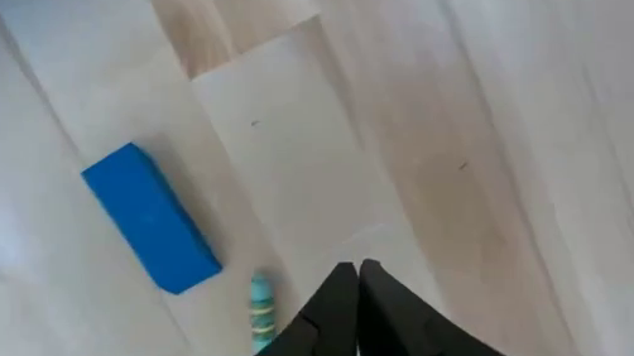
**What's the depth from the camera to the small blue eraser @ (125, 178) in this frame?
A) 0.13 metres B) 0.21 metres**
A) 0.13 metres

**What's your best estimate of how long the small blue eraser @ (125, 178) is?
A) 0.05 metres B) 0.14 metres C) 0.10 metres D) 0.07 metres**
A) 0.05 metres

